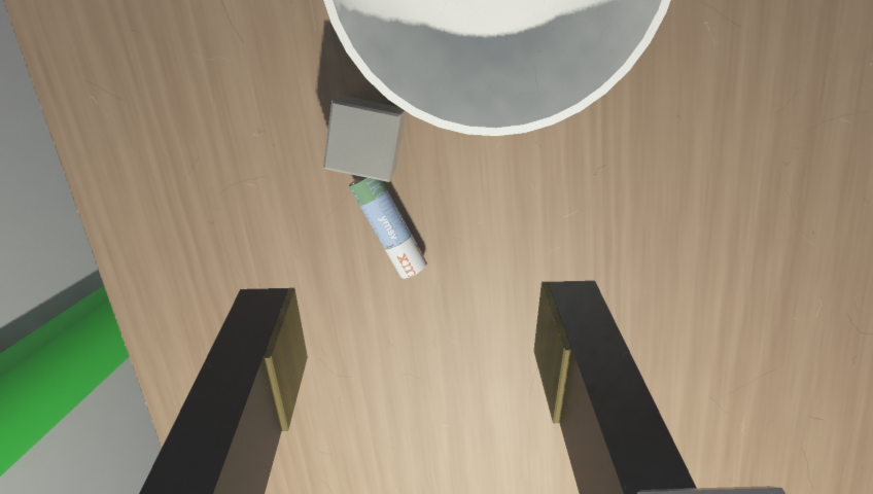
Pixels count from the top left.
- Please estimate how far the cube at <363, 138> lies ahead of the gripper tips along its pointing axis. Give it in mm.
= 95
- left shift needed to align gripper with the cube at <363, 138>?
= yes
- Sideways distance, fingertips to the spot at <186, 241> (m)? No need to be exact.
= left by 0.11
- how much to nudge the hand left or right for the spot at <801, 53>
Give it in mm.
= right by 160
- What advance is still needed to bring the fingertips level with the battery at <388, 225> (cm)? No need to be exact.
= 10
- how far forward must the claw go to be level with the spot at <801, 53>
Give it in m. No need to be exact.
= 0.12
